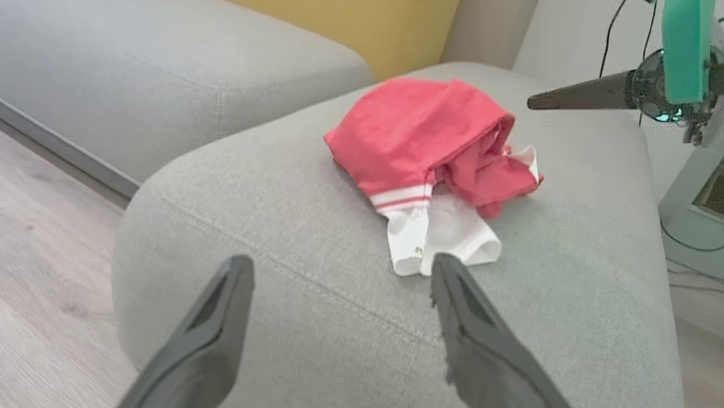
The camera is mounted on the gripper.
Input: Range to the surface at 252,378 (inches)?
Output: Approx. 15.8 in
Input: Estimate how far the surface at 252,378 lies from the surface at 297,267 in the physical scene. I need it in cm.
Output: Approx. 11.5 cm
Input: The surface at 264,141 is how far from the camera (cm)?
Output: Approx. 52.0 cm
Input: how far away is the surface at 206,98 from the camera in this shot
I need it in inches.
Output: Approx. 28.1 in
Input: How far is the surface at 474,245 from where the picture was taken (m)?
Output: Approx. 0.395 m
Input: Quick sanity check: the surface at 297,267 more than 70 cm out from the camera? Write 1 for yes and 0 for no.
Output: 0
